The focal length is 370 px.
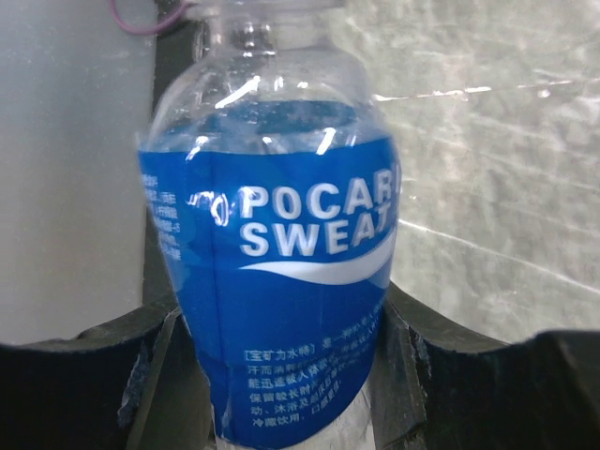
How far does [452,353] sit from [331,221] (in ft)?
0.092

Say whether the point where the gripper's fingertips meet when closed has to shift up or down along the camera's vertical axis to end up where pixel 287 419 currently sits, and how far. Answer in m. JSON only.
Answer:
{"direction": "down", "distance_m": 0.024}

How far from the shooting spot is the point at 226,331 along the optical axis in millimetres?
71

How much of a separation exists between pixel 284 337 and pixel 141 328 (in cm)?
3.3

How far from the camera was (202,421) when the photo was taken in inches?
4.15

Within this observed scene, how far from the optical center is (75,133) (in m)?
0.415

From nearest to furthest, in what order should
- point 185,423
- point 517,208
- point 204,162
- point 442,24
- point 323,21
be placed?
point 204,162
point 185,423
point 517,208
point 442,24
point 323,21

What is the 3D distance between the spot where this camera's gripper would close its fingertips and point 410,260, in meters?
0.189

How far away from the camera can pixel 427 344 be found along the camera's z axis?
67mm

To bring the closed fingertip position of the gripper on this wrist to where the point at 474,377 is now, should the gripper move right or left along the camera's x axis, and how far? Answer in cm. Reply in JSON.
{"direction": "right", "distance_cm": 2.7}

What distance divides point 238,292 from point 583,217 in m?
0.317

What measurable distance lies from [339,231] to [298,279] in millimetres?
11

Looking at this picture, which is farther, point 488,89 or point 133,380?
point 488,89

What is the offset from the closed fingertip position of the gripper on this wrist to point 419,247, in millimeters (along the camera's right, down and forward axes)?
(101, 2, 163)

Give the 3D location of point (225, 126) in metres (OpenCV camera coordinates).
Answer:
(-0.015, -0.018, 0.069)

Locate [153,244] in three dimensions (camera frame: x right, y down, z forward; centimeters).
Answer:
(-15.5, 2.1, 37.1)

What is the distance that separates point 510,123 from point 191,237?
0.319 metres

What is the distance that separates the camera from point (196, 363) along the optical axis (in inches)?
3.83

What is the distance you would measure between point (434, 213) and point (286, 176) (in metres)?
0.274

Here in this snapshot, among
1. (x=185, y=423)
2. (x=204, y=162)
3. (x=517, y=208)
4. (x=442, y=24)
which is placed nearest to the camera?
(x=204, y=162)

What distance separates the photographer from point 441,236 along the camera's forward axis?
0.309m

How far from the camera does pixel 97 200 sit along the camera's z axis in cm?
39.6

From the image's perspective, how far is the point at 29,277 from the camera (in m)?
0.405

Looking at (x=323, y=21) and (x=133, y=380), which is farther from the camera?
(x=323, y=21)

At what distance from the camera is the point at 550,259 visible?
0.944ft

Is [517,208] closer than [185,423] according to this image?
No

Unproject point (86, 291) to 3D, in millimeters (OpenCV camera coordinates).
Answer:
(-232, 71, 384)
